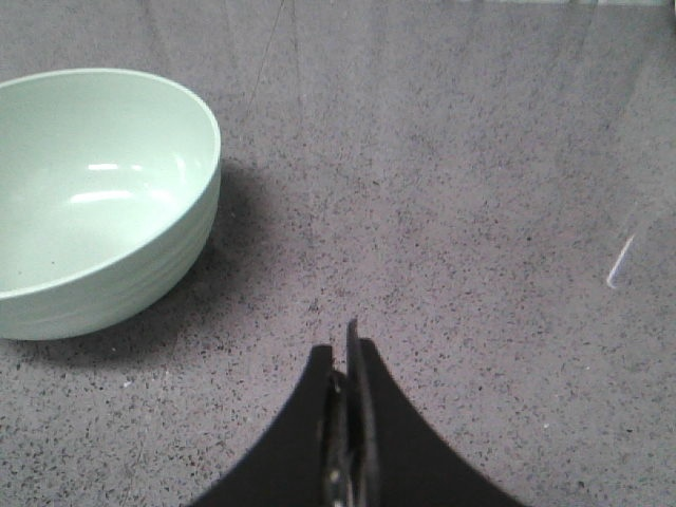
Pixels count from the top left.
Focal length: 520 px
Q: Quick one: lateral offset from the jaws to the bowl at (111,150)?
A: Just about 0.169 meters to the left.
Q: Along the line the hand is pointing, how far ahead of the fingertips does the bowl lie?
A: Still 0.284 meters.
